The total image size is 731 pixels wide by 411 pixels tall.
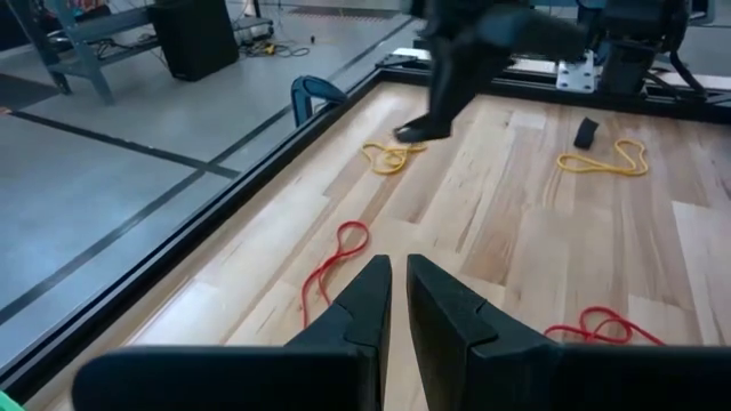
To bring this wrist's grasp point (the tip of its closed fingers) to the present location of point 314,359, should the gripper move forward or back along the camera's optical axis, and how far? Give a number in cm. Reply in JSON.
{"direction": "back", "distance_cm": 7.5}

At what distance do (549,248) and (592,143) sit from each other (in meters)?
0.21

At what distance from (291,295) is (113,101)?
11.089ft

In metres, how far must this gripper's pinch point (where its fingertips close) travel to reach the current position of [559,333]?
0.21

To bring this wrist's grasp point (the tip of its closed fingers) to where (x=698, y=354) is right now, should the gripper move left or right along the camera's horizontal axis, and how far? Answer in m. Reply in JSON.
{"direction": "right", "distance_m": 0.022}

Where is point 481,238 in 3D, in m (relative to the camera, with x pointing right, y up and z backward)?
(0.105, -0.027, -0.343)

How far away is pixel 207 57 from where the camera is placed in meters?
3.18

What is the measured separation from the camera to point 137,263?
31.5cm

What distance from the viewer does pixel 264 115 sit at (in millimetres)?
2572

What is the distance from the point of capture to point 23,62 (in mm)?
3698

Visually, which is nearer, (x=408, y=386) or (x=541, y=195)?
(x=408, y=386)

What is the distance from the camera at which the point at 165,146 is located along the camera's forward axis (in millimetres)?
2303

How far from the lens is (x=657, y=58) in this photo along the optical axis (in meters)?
0.51

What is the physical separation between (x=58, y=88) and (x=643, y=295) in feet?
13.75

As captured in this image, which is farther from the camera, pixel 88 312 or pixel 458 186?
pixel 458 186

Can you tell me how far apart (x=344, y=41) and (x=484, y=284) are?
3.96 meters

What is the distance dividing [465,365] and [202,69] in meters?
3.64

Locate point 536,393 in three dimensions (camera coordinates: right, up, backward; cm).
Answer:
(1.9, -2.1, -4.1)

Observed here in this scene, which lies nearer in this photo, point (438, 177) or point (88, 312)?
point (88, 312)

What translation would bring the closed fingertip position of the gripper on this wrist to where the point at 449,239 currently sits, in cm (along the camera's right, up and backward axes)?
(6.6, -0.9, -23.5)

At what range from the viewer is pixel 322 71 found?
3192 millimetres

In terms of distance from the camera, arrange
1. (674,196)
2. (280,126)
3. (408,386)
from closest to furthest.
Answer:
(408,386) < (674,196) < (280,126)

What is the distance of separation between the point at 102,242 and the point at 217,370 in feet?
6.58

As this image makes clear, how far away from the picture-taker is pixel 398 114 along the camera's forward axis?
0.55 metres

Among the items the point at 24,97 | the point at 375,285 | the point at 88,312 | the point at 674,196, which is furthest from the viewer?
the point at 24,97

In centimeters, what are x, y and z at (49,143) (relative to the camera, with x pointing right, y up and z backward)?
(-209.7, 43.1, -241.3)

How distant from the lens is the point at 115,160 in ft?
7.24
